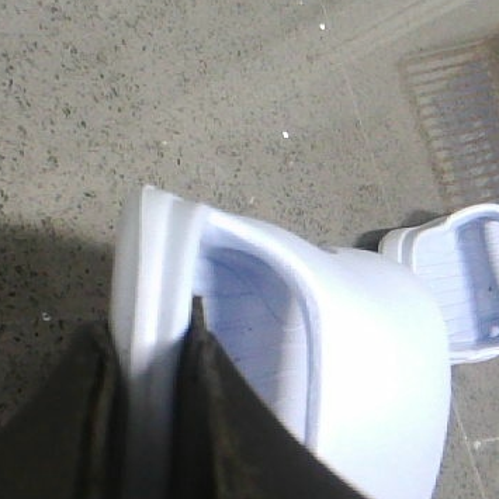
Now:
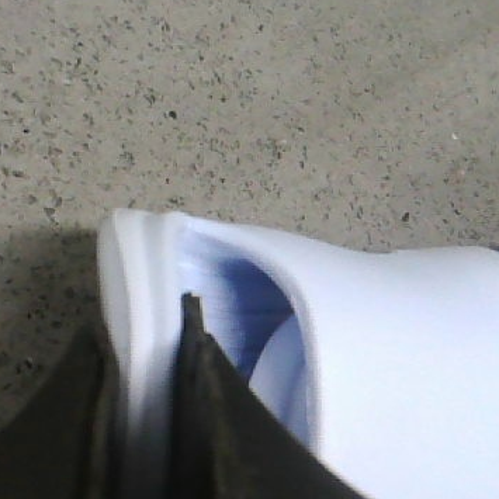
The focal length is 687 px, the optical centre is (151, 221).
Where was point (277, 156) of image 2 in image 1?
[160, 155]
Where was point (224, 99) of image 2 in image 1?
[120, 109]
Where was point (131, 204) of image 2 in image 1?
[57, 198]
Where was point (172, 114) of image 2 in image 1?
[83, 124]
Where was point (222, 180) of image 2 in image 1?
[122, 176]
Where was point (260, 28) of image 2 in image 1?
[144, 49]
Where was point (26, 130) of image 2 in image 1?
out of view
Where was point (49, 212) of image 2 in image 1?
[0, 207]
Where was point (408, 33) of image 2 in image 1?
[252, 49]
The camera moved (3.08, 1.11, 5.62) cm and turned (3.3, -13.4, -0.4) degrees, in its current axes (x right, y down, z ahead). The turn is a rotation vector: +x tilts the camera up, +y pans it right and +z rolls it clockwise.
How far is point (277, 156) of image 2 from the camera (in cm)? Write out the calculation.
In image 1: (160, 155)
Lens distortion: small
With the camera's turn undone = (160, 155) rotated by (-3.3, 13.4, 0.4) degrees = (324, 194)
Parallax in x = 324 - 277 = 47 px
Pixels from centre = 324 - 151 = 173 px
Depth = (focal length * move right - pixels from centre * move ahead) / parallax = (687 * 3.08 - 173 * 5.62) / 47 = (2115.96 - 972.26) / 47 = 1143.7 / 47 = 24.3 cm
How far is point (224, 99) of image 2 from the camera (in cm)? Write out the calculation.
In image 1: (120, 109)
Lens distortion: small
With the camera's turn undone = (120, 109) rotated by (-3.3, 13.4, 0.4) degrees = (283, 148)
Parallax in x = 283 - 224 = 59 px
Pixels from centre = 283 - 151 = 132 px
Depth = (focal length * move right - pixels from centre * move ahead) / parallax = (687 * 3.08 - 132 * 5.62) / 59 = (2115.96 - 741.84) / 59 = 1374.12 / 59 = 23.3 cm
